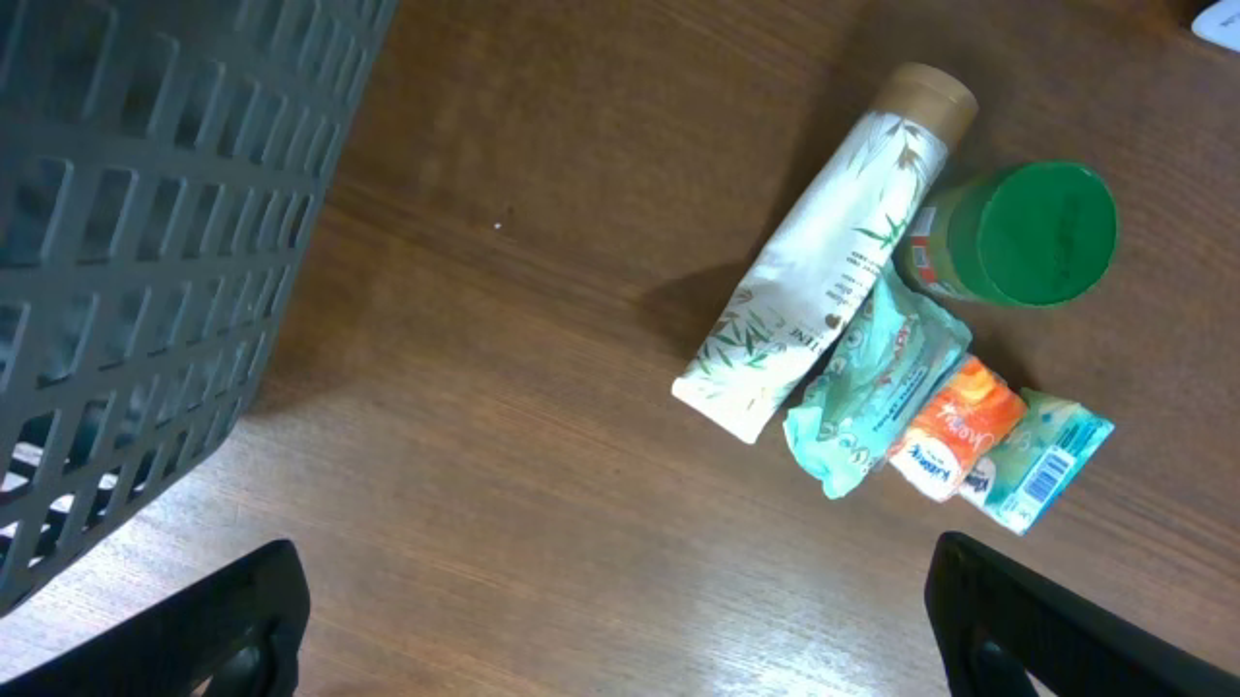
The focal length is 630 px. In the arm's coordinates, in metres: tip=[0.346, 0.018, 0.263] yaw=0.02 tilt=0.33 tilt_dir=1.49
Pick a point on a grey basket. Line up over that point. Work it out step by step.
Grey basket: pixel (179, 99)
Spot straight below the gripper: (603, 349)
Offset right in the image: about -0.119 m
Offset up in the image: about 0.090 m
Image right, in the arm's axes = (cos(yaw), sin(yaw)) = (cos(0.02), sin(0.02)) = (1.000, 0.020)
Image up, in the arm's axes = (-sin(yaw), cos(yaw)) = (-0.020, 1.000)
Move = offset right * image right + offset up * image up = -0.119 * (1.000, 0.020) + 0.090 * (-0.020, 1.000) = (-0.121, 0.088) m
Target = tip + move = (0.346, 0.018) + (-0.121, 0.088) = (0.225, 0.106) m
Length of the move = sqrt((-0.121)^2 + 0.088^2) = 0.150 m
Already lined up (within 0.02 m)? 0.150 >= 0.02, so no
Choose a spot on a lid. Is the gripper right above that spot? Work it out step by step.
Lid: pixel (1049, 221)
Spot straight below the gripper: (603, 349)
Offset right in the image: about 0.198 m
Offset up in the image: about 0.070 m
Image right, in the arm's axes = (cos(yaw), sin(yaw)) = (cos(0.02), sin(0.02)) = (1.000, 0.020)
Image up, in the arm's axes = (-sin(yaw), cos(yaw)) = (-0.020, 1.000)
Move = offset right * image right + offset up * image up = 0.198 * (1.000, 0.020) + 0.070 * (-0.020, 1.000) = (0.197, 0.074) m
Target = tip + move = (0.346, 0.018) + (0.197, 0.074) = (0.543, 0.092) m
Length of the move = sqrt(0.197^2 + 0.074^2) = 0.210 m
Lined up (within 0.02 m)? 0.210 >= 0.02, so no
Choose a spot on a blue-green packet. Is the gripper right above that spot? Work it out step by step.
Blue-green packet: pixel (1018, 481)
Spot straight below the gripper: (603, 349)
Offset right in the image: about 0.222 m
Offset up in the image: about -0.062 m
Image right, in the arm's axes = (cos(yaw), sin(yaw)) = (cos(0.02), sin(0.02)) = (1.000, 0.020)
Image up, in the arm's axes = (-sin(yaw), cos(yaw)) = (-0.020, 1.000)
Move = offset right * image right + offset up * image up = 0.222 * (1.000, 0.020) + (-0.062) * (-0.020, 1.000) = (0.223, -0.058) m
Target = tip + move = (0.346, 0.018) + (0.223, -0.058) = (0.569, -0.040) m
Length of the move = sqrt(0.223^2 + (-0.058)^2) = 0.230 m
Lined up (within 0.02 m)? 0.230 >= 0.02, so no
